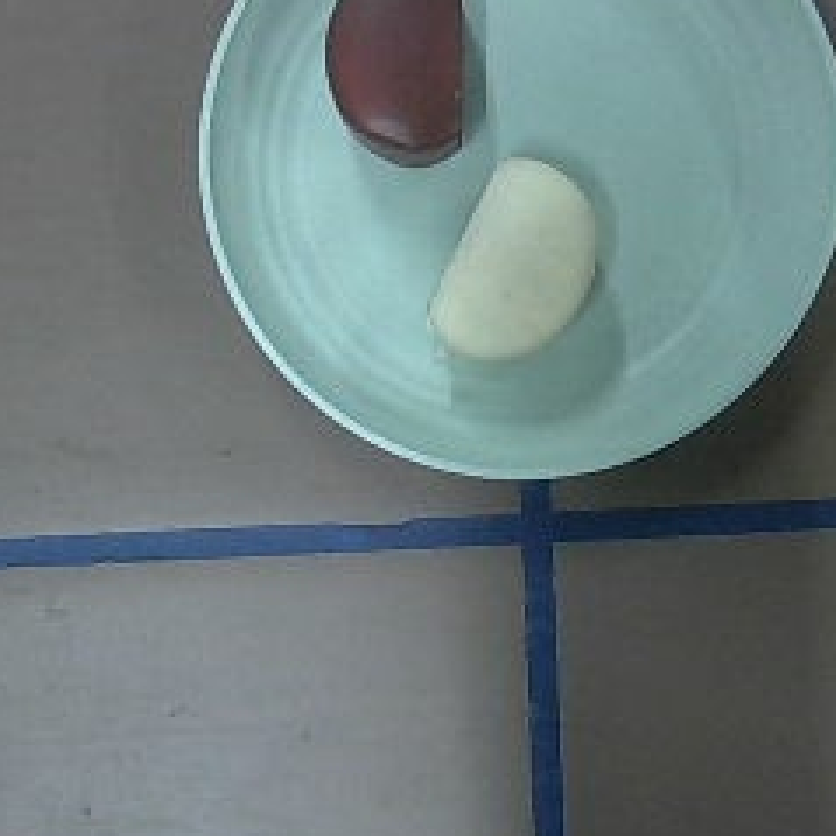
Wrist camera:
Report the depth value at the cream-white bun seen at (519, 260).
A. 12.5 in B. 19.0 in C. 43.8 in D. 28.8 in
B.
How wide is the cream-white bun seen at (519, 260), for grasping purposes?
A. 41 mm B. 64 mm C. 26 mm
A.
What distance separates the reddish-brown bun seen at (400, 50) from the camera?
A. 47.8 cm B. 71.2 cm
A.
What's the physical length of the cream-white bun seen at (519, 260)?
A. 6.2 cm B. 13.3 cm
A.
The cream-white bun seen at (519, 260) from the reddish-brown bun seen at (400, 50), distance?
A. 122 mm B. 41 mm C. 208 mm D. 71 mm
D.
